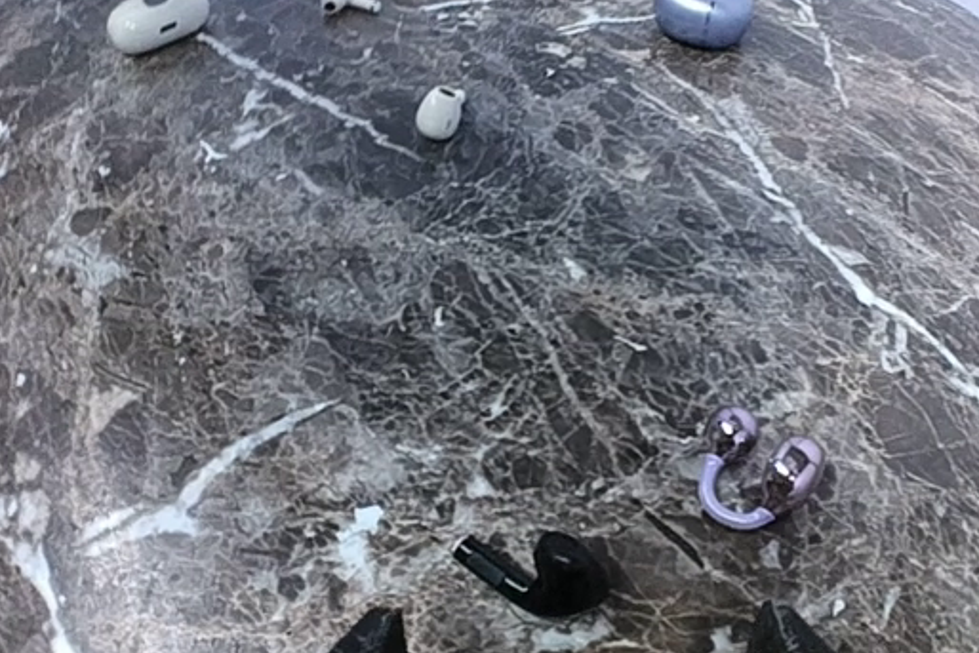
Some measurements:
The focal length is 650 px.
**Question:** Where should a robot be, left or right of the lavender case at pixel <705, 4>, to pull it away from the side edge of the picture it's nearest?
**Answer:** Left.

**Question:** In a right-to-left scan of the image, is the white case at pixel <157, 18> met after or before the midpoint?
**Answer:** After.

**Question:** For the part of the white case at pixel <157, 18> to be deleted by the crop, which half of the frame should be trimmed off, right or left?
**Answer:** Left.

